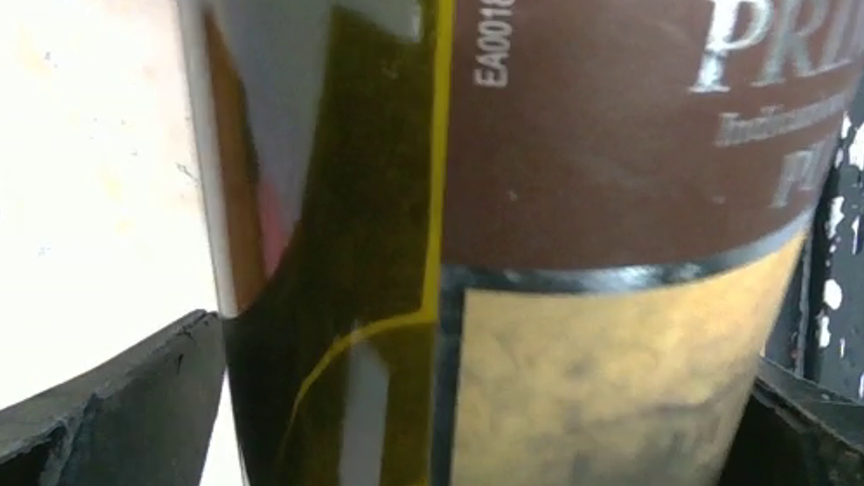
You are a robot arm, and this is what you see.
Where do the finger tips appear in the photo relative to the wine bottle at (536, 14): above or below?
below
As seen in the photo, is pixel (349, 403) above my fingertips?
no
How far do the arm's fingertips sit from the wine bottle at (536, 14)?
~103 millimeters
